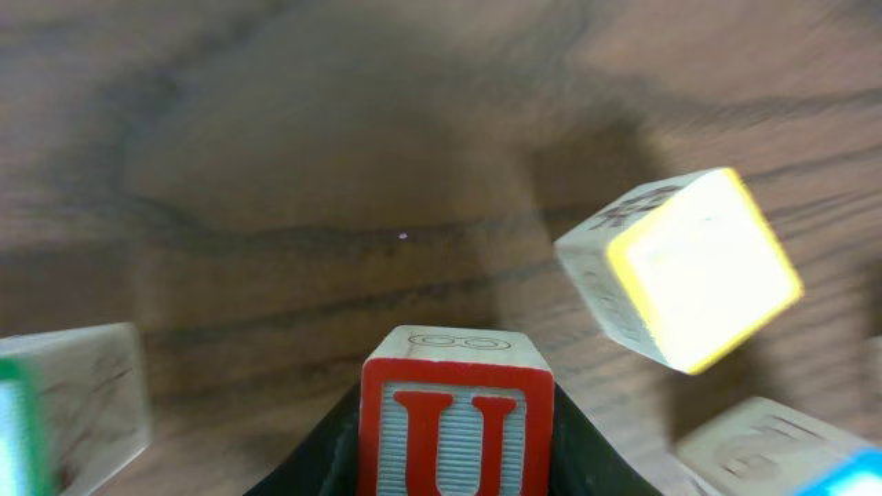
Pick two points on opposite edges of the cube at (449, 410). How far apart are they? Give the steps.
Real size ~ 3.0 cm
Endpoints: (361, 410), (551, 410)
Size in the image = 551 - 361 = 190 px
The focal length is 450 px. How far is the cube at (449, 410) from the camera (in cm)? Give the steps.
Distance from the camera = focal length * real size / size in the image = 450 * 3.0 / 190 = 7.1 cm
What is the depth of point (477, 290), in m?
0.113
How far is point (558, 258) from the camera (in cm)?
11.5
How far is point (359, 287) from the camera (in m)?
0.111
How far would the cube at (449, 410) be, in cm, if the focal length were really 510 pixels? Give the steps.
Distance from the camera = focal length * real size / size in the image = 510 * 3.0 / 190 = 8.1 cm
